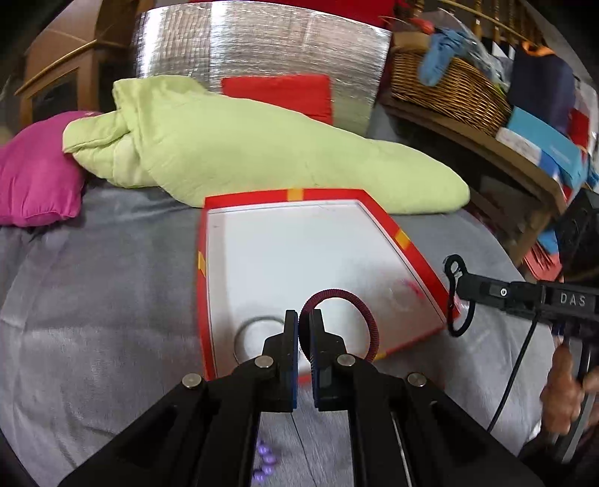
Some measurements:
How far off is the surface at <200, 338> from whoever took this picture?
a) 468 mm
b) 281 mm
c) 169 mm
c)
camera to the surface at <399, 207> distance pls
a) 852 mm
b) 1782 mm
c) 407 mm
c)
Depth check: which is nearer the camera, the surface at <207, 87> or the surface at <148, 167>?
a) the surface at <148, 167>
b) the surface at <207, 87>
a)
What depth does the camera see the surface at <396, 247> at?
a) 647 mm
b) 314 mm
b)
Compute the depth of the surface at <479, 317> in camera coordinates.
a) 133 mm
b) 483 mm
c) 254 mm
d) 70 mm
c)
